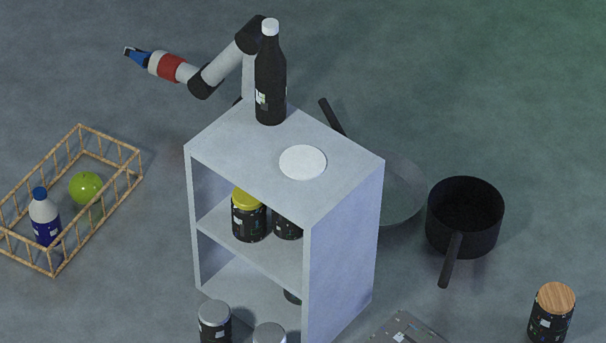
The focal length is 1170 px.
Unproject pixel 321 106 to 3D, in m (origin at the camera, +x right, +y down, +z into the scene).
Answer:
(0.044, -0.158, 2.816)

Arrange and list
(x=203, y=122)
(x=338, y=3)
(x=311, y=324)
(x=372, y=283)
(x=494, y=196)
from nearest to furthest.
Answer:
(x=311, y=324), (x=372, y=283), (x=494, y=196), (x=203, y=122), (x=338, y=3)

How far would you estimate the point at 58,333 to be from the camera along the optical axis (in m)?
2.437

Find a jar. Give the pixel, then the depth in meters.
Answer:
(551, 313), 2.343 meters

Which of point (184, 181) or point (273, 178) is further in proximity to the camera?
point (184, 181)

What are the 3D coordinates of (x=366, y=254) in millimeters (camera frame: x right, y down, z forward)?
(129, 166, 2345)

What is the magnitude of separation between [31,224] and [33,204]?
0.066 metres

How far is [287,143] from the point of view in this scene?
220.5 cm

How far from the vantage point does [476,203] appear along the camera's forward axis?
105.39 inches

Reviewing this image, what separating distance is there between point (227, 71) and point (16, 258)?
624mm

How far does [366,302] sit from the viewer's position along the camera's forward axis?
248.7cm

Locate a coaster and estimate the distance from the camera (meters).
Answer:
(302, 162), 2.168 meters

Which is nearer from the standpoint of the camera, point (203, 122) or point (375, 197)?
point (375, 197)

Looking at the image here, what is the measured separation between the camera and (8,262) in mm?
2562

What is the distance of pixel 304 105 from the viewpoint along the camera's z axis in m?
2.911

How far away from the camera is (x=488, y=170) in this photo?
2.771m

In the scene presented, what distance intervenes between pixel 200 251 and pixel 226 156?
1.041ft

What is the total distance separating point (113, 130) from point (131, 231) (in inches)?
12.93

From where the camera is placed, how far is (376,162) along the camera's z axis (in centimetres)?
217.5
